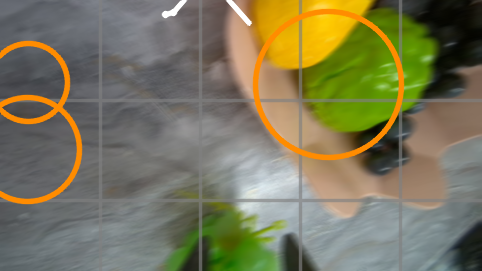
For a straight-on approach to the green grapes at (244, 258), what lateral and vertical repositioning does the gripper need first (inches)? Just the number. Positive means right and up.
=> [0.0, -0.4]
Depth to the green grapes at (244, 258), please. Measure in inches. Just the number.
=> 3.9
